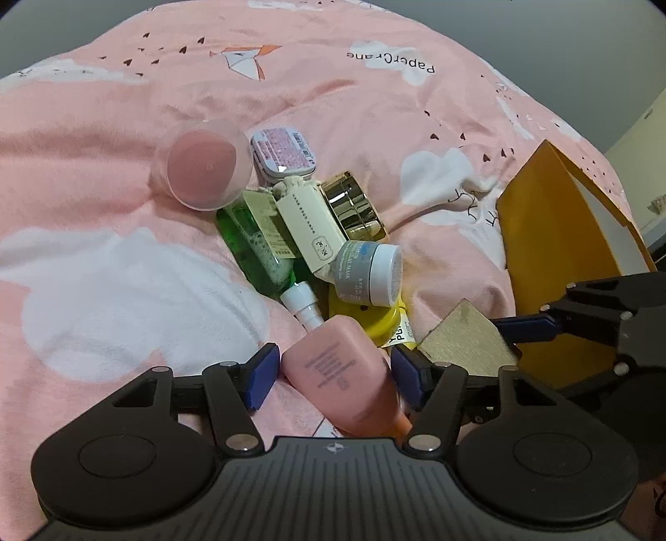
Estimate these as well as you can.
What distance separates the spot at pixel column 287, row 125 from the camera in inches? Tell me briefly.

About 10.7 inches.

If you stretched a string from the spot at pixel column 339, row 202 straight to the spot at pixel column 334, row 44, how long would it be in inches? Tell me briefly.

Straight line: 17.2 inches.

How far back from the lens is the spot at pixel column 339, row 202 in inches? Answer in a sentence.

The spot at pixel column 339, row 202 sits about 8.8 inches away.

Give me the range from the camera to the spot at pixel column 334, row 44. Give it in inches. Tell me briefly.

17.8 inches, roughly.

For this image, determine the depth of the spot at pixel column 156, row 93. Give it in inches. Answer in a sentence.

The depth is 8.4 inches.

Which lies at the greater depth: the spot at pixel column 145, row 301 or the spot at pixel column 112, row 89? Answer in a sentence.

The spot at pixel column 112, row 89 is the more distant one.

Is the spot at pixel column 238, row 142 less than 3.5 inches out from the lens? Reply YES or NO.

NO.

